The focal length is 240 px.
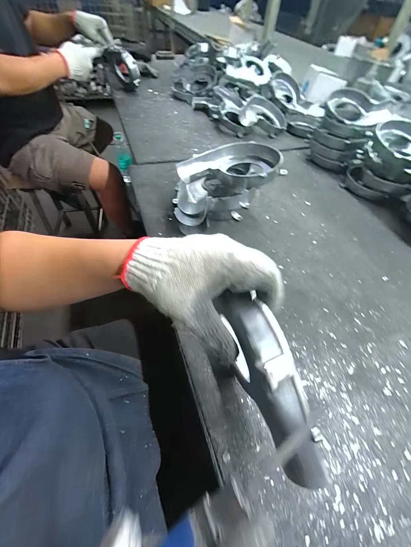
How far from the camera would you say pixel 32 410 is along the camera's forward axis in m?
0.225

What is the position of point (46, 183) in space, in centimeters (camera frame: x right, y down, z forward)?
(-58.6, -33.4, 87.0)

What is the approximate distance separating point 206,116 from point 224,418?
3.159 feet

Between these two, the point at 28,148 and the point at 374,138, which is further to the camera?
the point at 28,148

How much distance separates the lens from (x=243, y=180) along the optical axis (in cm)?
44.1

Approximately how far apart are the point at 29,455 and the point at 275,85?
115.4 centimetres

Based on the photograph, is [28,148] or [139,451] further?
[28,148]

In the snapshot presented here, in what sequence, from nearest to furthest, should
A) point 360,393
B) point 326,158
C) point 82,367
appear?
point 360,393 → point 82,367 → point 326,158

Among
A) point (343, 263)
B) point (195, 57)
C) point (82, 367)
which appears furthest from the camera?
point (195, 57)

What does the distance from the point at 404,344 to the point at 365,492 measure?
0.225m

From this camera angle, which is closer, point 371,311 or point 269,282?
point 269,282

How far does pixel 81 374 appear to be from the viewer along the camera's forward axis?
0.368 meters

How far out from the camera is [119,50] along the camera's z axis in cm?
83.7

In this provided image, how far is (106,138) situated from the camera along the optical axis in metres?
1.135

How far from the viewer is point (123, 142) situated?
1.566 metres

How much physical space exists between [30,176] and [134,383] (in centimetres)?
88.2

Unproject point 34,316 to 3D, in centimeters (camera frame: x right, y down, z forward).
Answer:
(-35.8, 8.9, 49.1)

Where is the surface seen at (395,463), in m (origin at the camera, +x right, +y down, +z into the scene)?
(0.230, 0.230, 0.285)

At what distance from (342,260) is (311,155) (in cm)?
42.6

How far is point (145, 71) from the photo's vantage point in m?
1.087

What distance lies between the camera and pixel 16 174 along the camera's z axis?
90.7cm

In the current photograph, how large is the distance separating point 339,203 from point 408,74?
4.027 feet

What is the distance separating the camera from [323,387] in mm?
332
